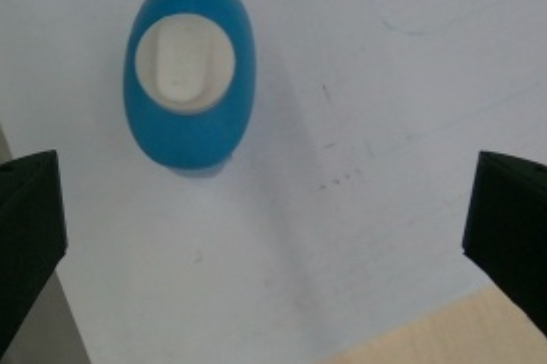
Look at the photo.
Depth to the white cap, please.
about 13.6 cm
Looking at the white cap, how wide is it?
about 3.2 cm
